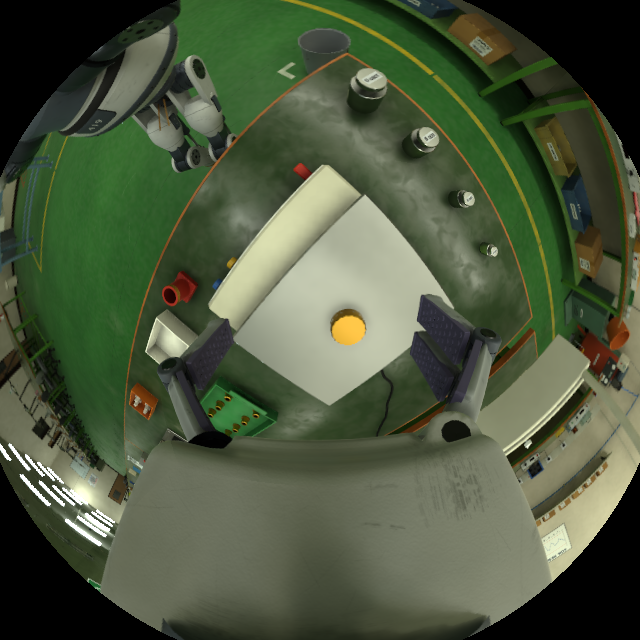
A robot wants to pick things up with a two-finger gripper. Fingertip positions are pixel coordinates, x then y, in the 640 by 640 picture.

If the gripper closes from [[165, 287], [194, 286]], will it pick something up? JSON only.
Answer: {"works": true}

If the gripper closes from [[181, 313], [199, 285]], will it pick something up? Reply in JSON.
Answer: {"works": false, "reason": "slips"}

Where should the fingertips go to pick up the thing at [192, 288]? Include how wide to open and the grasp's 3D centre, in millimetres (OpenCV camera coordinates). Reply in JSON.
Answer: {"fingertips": [[165, 280], [193, 303]], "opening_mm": 74, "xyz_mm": [-252, -50, 317]}

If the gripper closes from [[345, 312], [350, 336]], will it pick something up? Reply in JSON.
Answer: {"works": false, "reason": "too_narrow"}

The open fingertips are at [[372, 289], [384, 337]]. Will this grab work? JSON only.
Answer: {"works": false, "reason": "misses"}

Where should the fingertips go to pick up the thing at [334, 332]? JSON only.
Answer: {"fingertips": [[322, 330], [372, 319]]}

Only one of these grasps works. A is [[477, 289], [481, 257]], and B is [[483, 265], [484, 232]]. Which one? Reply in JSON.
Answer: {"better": "B", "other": "misses"}

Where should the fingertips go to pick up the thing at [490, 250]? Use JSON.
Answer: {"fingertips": [[483, 237], [485, 260]]}

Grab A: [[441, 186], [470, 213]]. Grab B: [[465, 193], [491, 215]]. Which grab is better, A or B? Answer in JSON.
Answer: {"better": "A", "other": "finger_hits_object"}

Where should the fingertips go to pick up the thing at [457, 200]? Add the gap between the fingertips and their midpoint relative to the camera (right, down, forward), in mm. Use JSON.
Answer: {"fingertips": [[454, 184], [459, 214]], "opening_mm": 51, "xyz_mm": [222, -195, 252]}

